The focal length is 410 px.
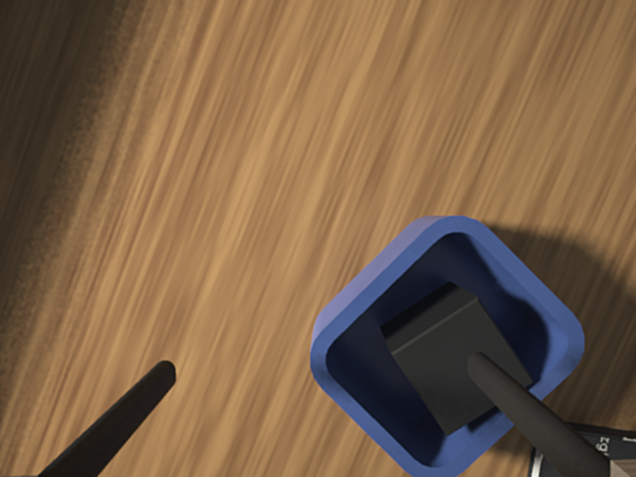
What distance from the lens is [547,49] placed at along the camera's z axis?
214 mm

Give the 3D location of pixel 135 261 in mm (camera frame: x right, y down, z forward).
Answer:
(-100, 13, 227)

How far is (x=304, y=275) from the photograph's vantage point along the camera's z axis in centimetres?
22.5

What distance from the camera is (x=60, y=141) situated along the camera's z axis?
0.23m

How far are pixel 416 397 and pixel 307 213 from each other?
0.12 meters

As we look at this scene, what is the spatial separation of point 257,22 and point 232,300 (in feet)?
0.49

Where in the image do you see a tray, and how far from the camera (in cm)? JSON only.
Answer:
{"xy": [379, 377], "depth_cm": 22.3}

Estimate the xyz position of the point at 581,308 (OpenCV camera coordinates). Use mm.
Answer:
(140, 37, 221)

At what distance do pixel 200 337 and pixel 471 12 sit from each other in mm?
224

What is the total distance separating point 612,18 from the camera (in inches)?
8.33

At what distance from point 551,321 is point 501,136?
0.10 metres

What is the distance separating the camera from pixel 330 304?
0.712ft

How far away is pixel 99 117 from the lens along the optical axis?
223 millimetres

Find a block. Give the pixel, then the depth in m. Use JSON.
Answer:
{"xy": [444, 351], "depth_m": 0.177}

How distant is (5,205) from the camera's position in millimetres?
228

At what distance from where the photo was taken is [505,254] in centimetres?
17.7
